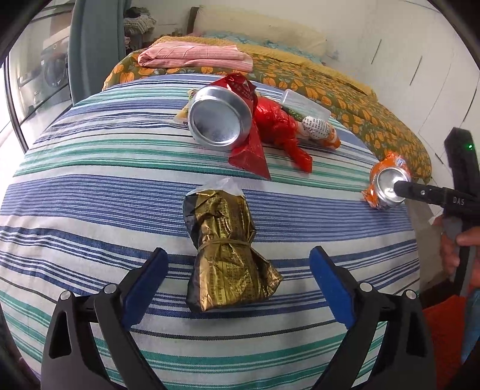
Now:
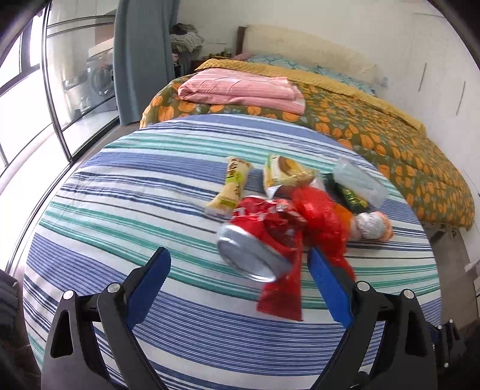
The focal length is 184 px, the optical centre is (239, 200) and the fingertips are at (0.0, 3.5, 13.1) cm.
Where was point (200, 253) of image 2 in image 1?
[171, 148]
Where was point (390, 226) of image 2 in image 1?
[335, 133]
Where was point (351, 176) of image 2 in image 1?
[295, 100]
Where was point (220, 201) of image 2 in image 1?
[187, 111]
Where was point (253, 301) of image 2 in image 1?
[223, 175]
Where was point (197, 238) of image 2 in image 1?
[167, 140]
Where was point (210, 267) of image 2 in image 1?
[181, 155]
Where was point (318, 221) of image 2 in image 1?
[269, 115]
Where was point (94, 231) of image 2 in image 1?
[70, 156]
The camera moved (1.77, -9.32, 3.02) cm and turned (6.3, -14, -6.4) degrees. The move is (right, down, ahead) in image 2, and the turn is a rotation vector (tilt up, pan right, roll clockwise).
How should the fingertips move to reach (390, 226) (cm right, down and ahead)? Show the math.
Match in image 1: (335, 133)
Lens distortion: too large to triangulate
Depth ≈ 17.1 cm
Right of the camera ≈ 18.9 cm
Down from the camera ≈ 3.2 cm
Offset = (right, down, depth) − fingertips = (18.9, 3.2, 17.1) − (0.0, 3.5, 13.1) = (18.9, -0.3, 4.0) cm
Would closing now pinch that exact spot? no
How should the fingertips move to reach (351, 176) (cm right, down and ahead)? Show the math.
Match in image 1: (295, 100)
Lens distortion: too large to triangulate
Depth ≈ 22.3 cm
Right of the camera ≈ 15.7 cm
Down from the camera ≈ -3.4 cm
Offset = (right, down, depth) − fingertips = (15.7, -3.4, 22.3) − (0.0, 3.5, 13.1) = (15.7, -6.9, 9.2) cm
Would closing now pinch that exact spot? no
